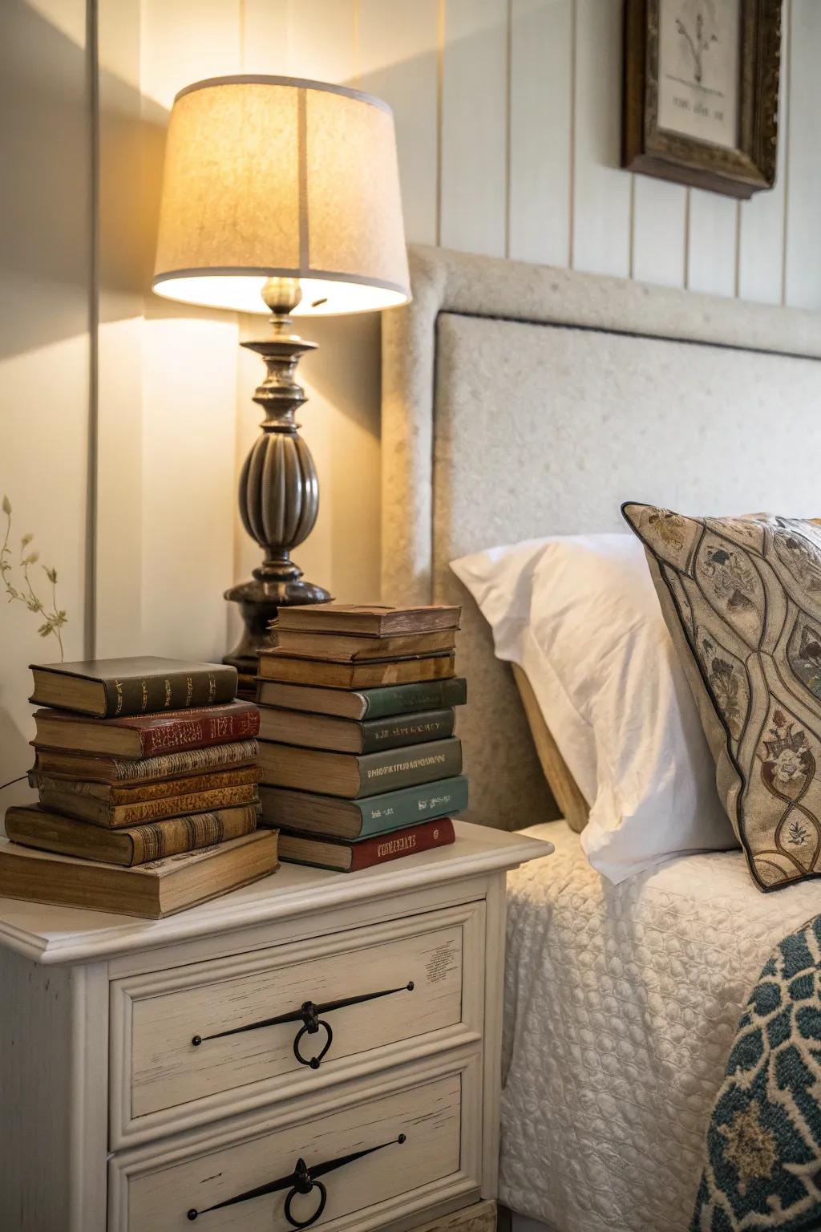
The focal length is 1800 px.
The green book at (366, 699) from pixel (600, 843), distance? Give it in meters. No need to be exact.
0.32 m
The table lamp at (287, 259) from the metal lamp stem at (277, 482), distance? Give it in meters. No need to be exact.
0.27 m
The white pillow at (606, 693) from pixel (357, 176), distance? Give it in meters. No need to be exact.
0.62 m
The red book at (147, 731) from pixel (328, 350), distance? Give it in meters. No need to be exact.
0.73 m
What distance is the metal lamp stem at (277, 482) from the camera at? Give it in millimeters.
1980 mm
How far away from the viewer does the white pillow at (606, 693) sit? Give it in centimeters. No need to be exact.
200 cm
